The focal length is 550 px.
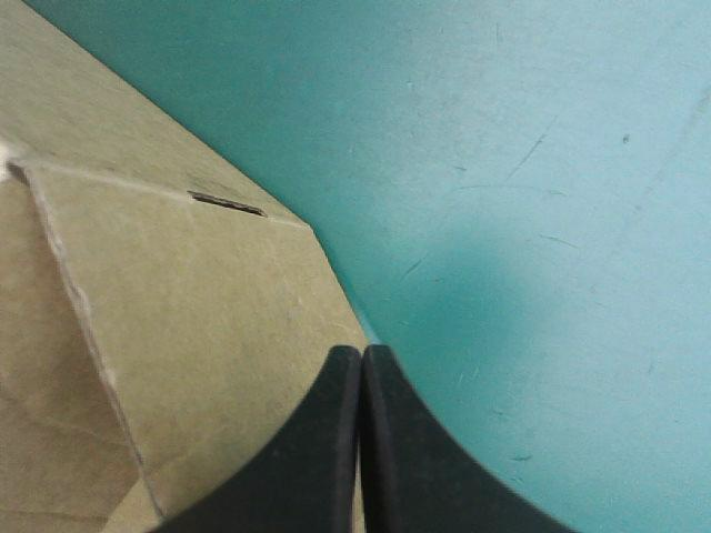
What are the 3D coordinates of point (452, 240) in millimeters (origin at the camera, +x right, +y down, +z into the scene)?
(49, 0, 273)

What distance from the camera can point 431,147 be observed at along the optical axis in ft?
0.899

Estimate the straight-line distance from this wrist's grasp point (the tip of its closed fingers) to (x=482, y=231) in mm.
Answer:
164

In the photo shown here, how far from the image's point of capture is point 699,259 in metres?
0.254

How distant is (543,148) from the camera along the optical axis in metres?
0.265

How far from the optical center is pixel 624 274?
0.851ft

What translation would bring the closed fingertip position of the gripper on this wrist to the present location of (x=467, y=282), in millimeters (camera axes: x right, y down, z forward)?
(54, -11, 149)

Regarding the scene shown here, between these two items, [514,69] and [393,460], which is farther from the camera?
[514,69]

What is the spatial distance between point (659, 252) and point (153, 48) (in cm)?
27.5

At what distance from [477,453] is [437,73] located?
0.188 metres

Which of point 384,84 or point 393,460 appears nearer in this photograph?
point 393,460

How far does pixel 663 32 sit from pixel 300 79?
173 mm

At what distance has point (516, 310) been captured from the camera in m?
0.268

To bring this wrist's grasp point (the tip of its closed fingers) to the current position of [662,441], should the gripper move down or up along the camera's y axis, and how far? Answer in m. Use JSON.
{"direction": "down", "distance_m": 0.061}

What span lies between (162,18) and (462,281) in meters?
0.210

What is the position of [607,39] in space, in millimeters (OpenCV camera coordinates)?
(118, -94, 259)

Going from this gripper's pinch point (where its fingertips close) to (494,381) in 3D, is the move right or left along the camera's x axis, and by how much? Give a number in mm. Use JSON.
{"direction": "right", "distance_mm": 67}

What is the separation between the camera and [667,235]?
0.256m

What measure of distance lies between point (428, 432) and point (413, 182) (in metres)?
0.201

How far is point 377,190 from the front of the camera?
0.279 meters

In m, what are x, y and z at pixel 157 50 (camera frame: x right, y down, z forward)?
(-0.106, -0.102, 0.297)

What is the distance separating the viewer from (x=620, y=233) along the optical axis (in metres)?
0.260

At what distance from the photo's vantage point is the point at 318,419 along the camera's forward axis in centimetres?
8.7

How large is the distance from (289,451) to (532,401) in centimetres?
21.7
